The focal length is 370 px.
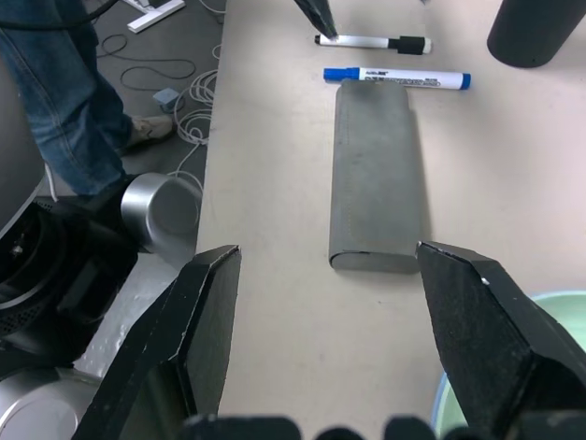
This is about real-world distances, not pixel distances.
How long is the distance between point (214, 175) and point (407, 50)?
22.0 cm

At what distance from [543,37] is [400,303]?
267 millimetres

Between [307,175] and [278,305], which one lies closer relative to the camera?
[278,305]

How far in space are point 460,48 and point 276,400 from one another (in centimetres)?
35.2

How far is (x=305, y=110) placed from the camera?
0.32m

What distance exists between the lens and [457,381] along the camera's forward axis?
80 millimetres

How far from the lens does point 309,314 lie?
232 millimetres

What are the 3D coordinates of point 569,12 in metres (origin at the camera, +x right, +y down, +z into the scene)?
(0.223, -0.167, 0.299)

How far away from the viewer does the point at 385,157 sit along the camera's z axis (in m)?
0.26

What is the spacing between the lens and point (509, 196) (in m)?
0.27

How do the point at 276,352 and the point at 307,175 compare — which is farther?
the point at 307,175

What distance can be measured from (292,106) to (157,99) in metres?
1.16

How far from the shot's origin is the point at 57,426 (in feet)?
1.00

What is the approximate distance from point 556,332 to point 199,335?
2.42 inches

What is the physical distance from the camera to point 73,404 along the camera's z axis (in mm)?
320

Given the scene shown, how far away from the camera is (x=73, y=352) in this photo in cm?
34.4

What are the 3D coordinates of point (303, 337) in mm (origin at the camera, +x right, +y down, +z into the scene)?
(6, 72, 226)

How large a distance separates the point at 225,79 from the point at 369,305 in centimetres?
23.9

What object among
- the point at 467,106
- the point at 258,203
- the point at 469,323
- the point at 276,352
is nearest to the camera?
the point at 469,323

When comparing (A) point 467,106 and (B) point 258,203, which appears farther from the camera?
(A) point 467,106

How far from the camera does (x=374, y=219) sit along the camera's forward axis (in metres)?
0.24

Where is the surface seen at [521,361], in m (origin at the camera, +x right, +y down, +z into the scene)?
(0.038, 0.024, 0.062)

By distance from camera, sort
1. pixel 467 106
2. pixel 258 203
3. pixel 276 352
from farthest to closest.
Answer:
pixel 467 106, pixel 258 203, pixel 276 352
